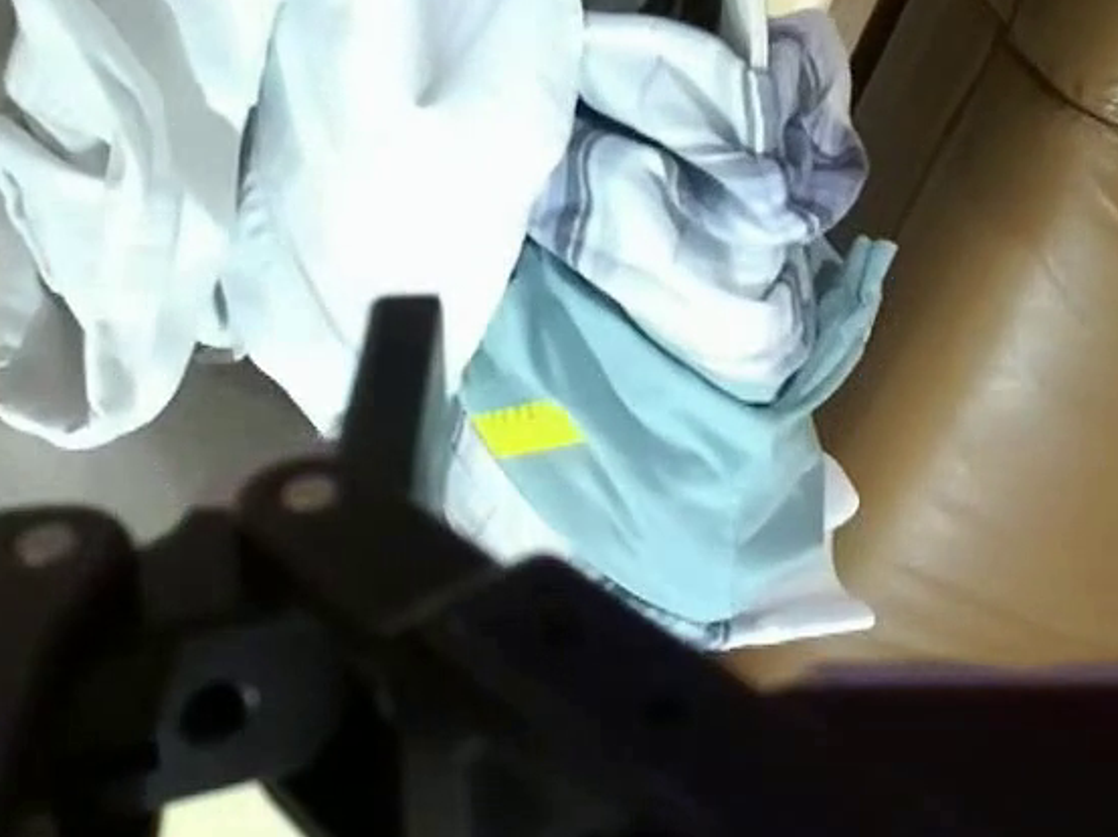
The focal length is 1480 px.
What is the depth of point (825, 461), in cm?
58.5
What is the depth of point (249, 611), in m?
0.112
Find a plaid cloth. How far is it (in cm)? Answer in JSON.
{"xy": [706, 178], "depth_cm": 50.3}
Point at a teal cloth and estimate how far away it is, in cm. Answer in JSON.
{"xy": [680, 502], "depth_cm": 54.1}
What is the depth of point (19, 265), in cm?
55.3
